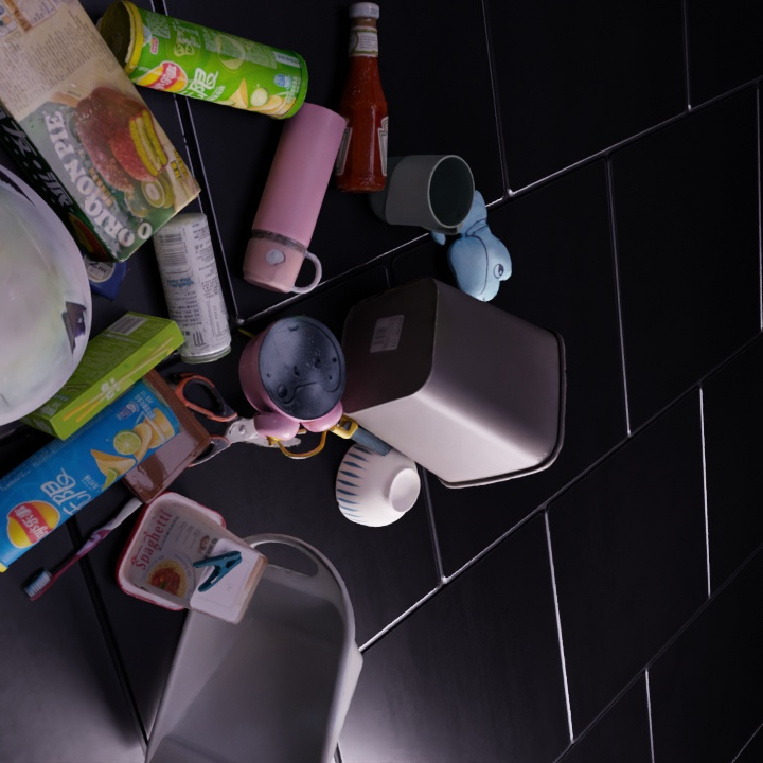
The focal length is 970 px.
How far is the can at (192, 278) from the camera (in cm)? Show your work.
Edge pixels: (176, 215), (208, 362)
Physical size ≈ 15.4 cm
Size in the image = √((208 - 176)² + (362 - 215)²) = 150 px
Distance from the camera = focal length · physical size / size in the image = 970 · 15.4 / 150 = 99.6 cm
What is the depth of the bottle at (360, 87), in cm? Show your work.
Edge pixels: (371, 2), (357, 193)
Physical size ≈ 21.7 cm
Size in the image = √((371 - 357)² + (193 - 2)²) = 192 px
Distance from the camera = focal length · physical size / size in the image = 970 · 21.7 / 192 = 109.6 cm
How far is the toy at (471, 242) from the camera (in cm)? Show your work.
Edge pixels: (475, 191), (488, 301)
Physical size ≈ 14.7 cm
Size in the image = √((488 - 475)² + (301 - 191)²) = 111 px
Distance from the camera = focal length · physical size / size in the image = 970 · 14.7 / 111 = 128.5 cm
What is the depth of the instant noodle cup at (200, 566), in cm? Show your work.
Edge pixels: (130, 536), (254, 592)
Physical size ≈ 14.2 cm
Size in the image = √((254 - 130)² + (592 - 536)²) = 136 px
Distance from the camera = focal length · physical size / size in the image = 970 · 14.2 / 136 = 101.3 cm
